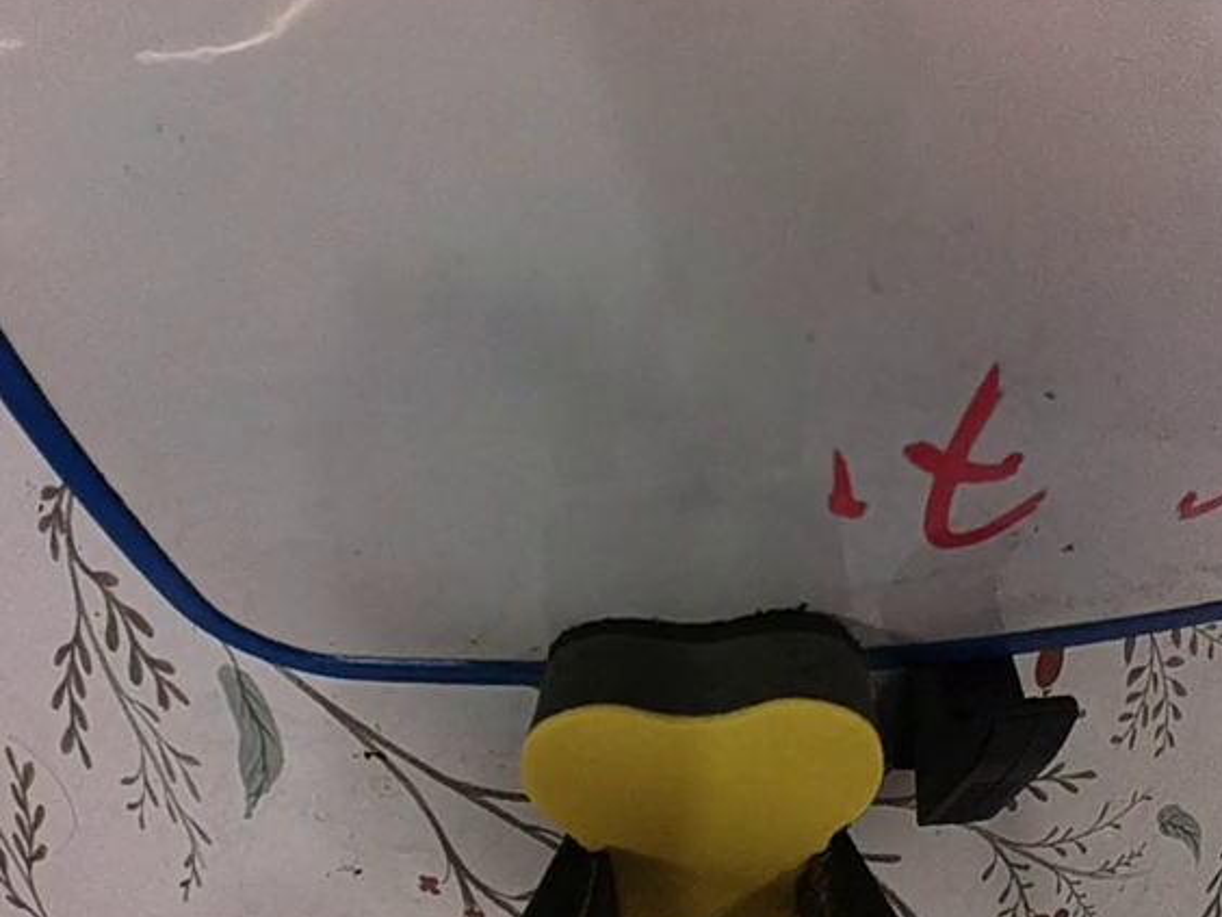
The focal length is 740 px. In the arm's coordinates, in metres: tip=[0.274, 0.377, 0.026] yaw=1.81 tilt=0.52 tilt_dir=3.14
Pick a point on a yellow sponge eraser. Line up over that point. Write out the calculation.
Yellow sponge eraser: pixel (707, 770)
Spot straight below the gripper: (707, 830)
Error right in the image ≈ -0.003 m
Error up in the image ≈ 0.017 m
Image right, in the arm's axes = (cos(yaw), sin(yaw)) = (cos(1.81), sin(1.81)) = (-0.237, 0.972)
Image up, in the arm's axes = (-sin(yaw), cos(yaw)) = (-0.972, -0.237)
Move = error right · image right + error up · image up = -0.003 · (-0.237, 0.972) + 0.017 · (-0.972, -0.237) = (-0.016, -0.007) m
Goal = tip + move = (0.274, 0.377) + (-0.016, -0.007) = (0.258, 0.370) m
Length of the move = √((-0.016)² + (-0.007)²) = 0.017 m
Lined up before moving (within 0.02 m)? 0.017 < 0.02, so yes
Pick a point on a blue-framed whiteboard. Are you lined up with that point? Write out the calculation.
Blue-framed whiteboard: pixel (540, 261)
Spot straight below the gripper: (707, 830)
Error right in the image ≈ -0.017 m
Error up in the image ≈ 0.062 m
Image right, in the arm's axes = (cos(yaw), sin(yaw)) = (cos(1.81), sin(1.81)) = (-0.237, 0.972)
Image up, in the arm's axes = (-sin(yaw), cos(yaw)) = (-0.972, -0.237)
Move = error right · image right + error up · image up = -0.017 · (-0.237, 0.972) + 0.062 · (-0.972, -0.237) = (-0.056, -0.031) m
Goal = tip + move = (0.274, 0.377) + (-0.056, -0.031) = (0.218, 0.346) m
Length of the move = √((-0.056)² + (-0.031)²) = 0.064 m
Lined up (within 0.02 m)? 0.064 ≥ 0.02, so no
